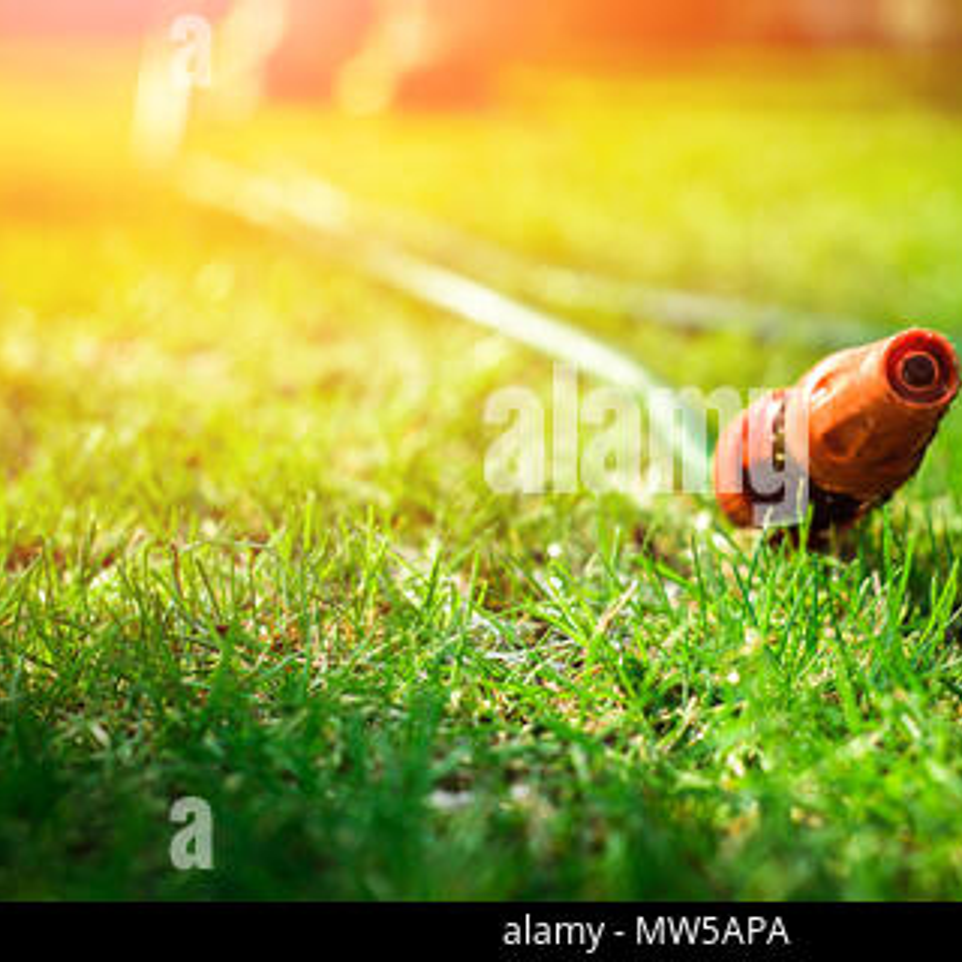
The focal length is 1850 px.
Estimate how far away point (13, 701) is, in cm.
57.1
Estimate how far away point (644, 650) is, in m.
0.611
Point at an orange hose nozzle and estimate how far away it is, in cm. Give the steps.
Position in the image: (837, 434)
Edge pixels: (723, 506), (954, 359)
Apparent size = √((954 - 723)² + (506 - 359)²) = 274 px
True size ≈ 9.0 cm
Distance from the camera = focal length × true size / apparent size = 1850 × 9.0 / 274 = 60.8 cm
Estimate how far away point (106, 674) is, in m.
0.593
